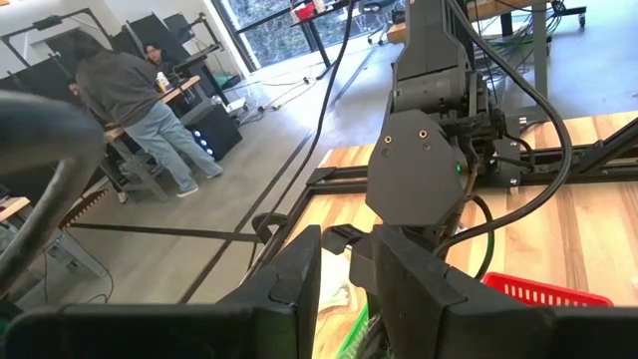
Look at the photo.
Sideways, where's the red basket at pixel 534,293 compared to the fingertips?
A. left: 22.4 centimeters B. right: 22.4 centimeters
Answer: B
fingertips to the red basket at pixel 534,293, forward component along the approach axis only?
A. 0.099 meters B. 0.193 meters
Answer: B
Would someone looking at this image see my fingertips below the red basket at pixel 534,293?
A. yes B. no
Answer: B
